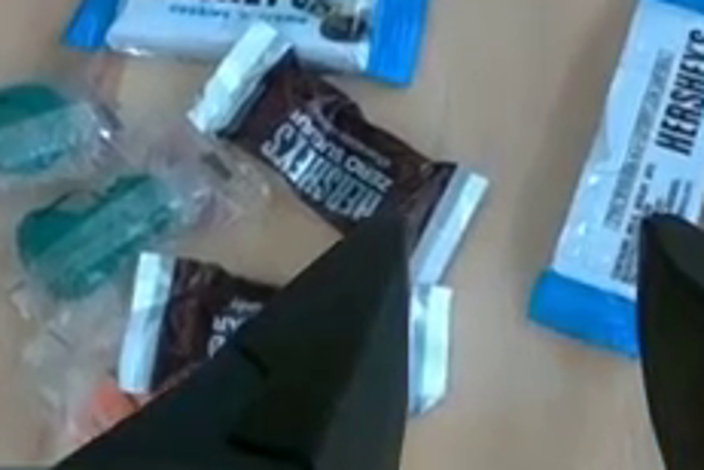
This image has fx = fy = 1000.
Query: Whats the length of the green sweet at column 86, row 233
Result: My estimate is 4.0 cm.
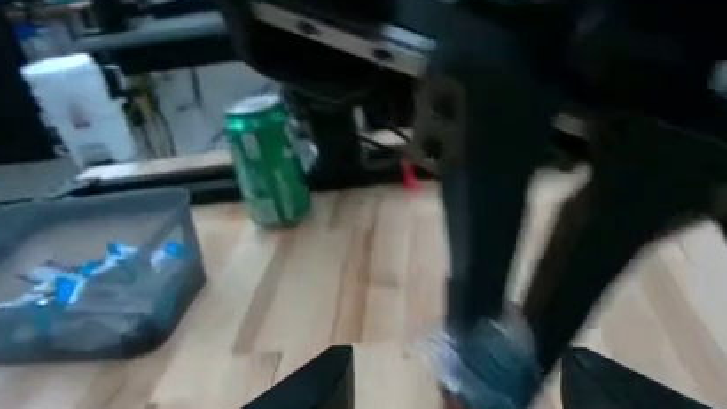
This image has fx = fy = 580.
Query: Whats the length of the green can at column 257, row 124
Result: My estimate is 12.5 cm.
